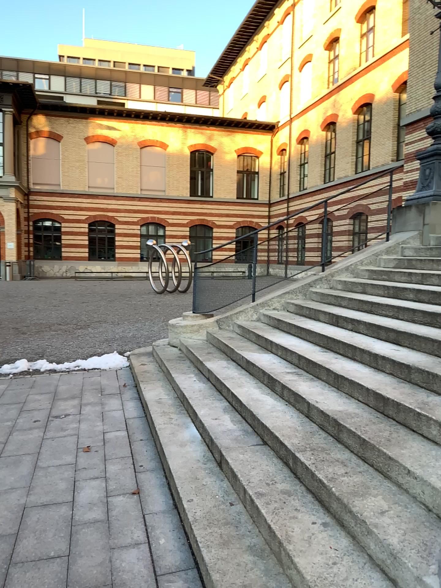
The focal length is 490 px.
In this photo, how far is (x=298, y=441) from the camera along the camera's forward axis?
3.03 m

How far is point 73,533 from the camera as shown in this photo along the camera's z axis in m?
2.83

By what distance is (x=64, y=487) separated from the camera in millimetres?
3377

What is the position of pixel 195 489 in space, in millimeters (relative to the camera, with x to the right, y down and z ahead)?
(-151, 1251, 3025)

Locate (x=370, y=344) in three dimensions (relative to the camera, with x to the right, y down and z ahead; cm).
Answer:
(124, 47, 401)

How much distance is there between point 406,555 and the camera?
1.91m

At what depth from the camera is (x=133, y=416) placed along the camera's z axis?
4.71m

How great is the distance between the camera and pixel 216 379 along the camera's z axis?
16.1ft

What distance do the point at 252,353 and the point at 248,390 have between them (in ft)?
2.72

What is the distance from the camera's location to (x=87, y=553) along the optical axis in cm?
264

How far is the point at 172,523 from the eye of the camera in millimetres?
2891

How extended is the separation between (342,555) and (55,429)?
3.08 m

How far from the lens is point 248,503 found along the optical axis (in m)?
2.72

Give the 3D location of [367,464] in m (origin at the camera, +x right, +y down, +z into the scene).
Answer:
(0.82, 0.98, 2.70)

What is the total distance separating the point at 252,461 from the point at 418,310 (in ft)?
7.33

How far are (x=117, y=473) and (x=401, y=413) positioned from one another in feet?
6.70

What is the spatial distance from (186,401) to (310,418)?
150 cm
